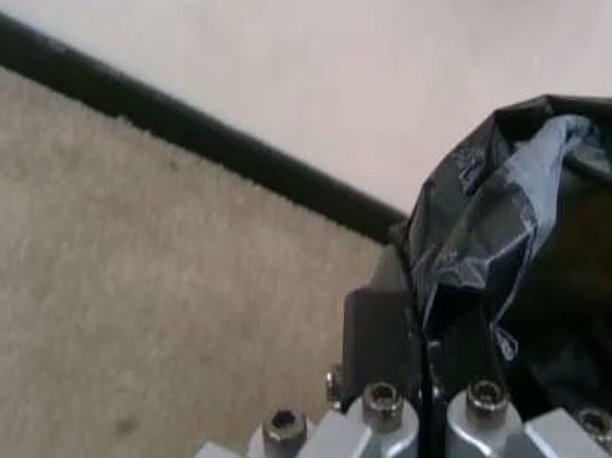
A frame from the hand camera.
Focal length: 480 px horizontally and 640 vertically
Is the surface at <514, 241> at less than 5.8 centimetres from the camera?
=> no
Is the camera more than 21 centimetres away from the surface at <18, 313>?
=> yes
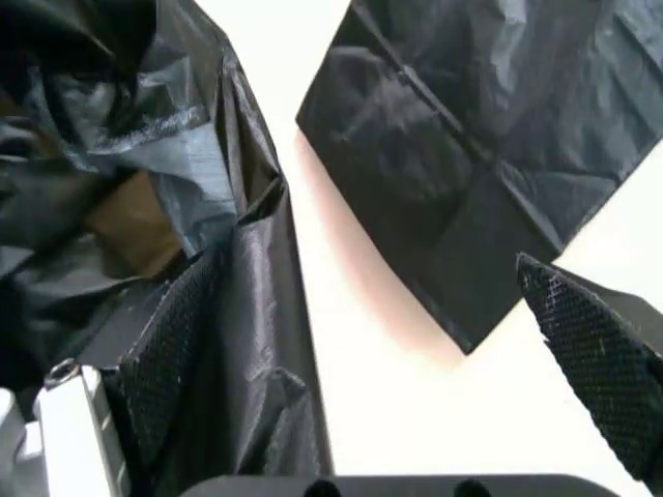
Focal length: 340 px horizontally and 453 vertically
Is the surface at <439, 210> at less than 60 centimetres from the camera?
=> yes
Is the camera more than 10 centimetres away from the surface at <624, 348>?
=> no
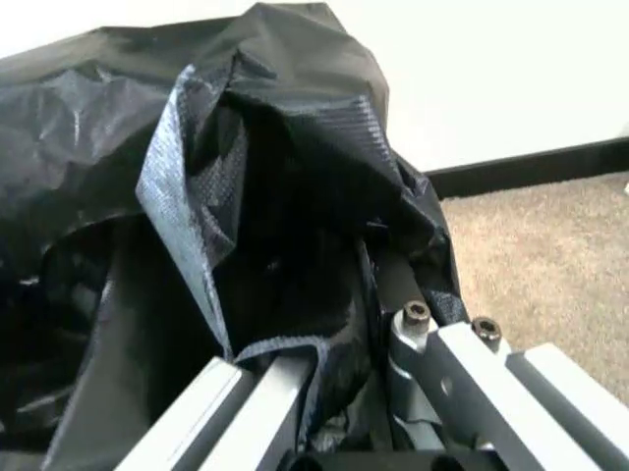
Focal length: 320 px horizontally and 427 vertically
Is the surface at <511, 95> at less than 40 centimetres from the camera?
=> no
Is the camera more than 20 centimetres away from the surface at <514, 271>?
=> yes
